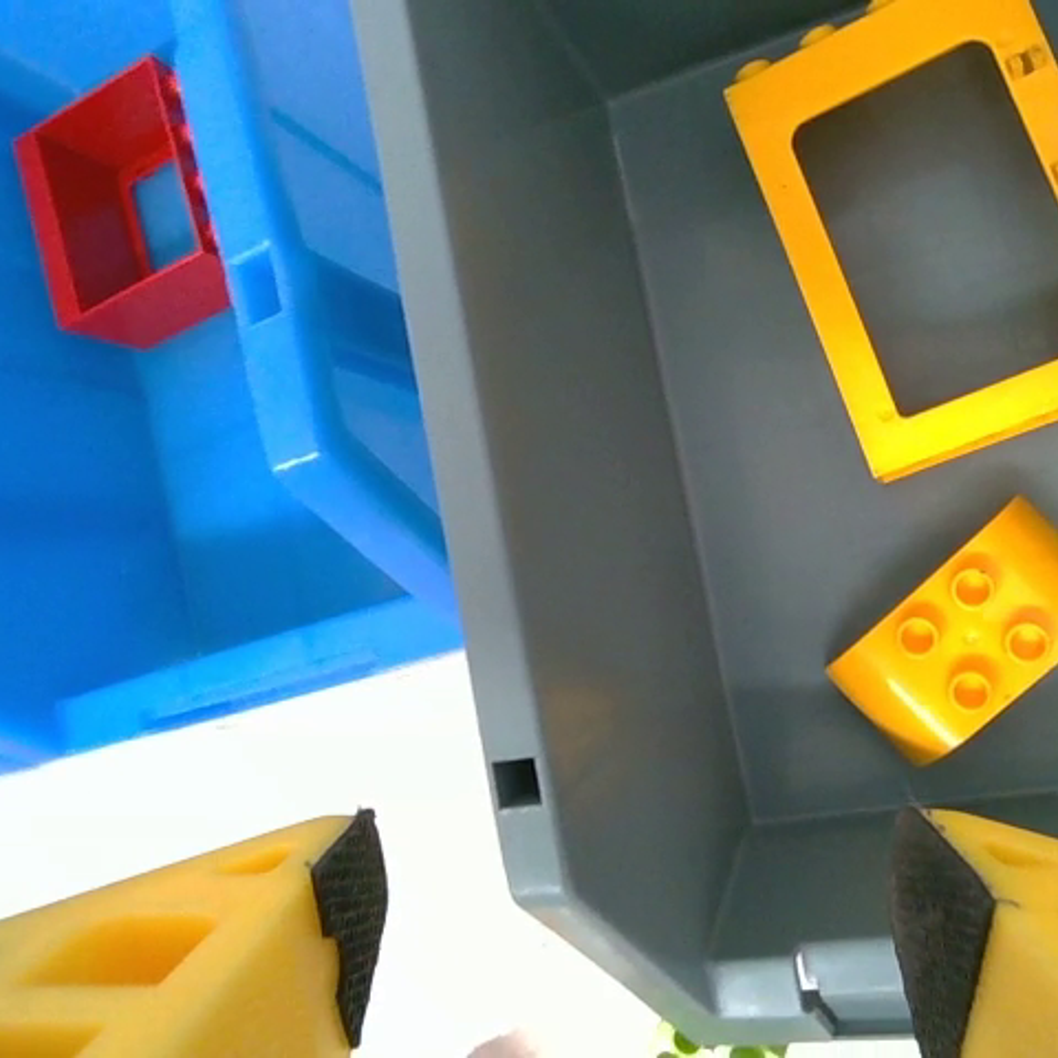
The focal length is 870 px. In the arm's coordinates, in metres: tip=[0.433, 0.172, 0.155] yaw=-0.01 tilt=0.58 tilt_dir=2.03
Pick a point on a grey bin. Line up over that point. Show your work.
Grey bin: at (477, 552)
Going straight down, the gripper lands at: (784, 693)
Error right in the picture ≈ -0.031 m
Error up in the picture ≈ 0.034 m
Picture right, in the arm's axes = (cos(yaw), sin(yaw)) = (cos(-0.01), sin(-0.01)) = (1.000, -0.010)
Picture up, in the arm's axes = (-sin(yaw), cos(yaw)) = (0.010, 1.000)
Move = error right · picture right + error up · picture up = -0.031 · (1.000, -0.010) + 0.034 · (0.010, 1.000) = (-0.031, 0.034) m
Target = tip + move = (0.433, 0.172) + (-0.031, 0.034) = (0.402, 0.206) m
Distance to move = √((-0.031)² + 0.034²) = 0.046 m
Lined up before moving (within 0.02 m)? 0.046 ≥ 0.02, so no
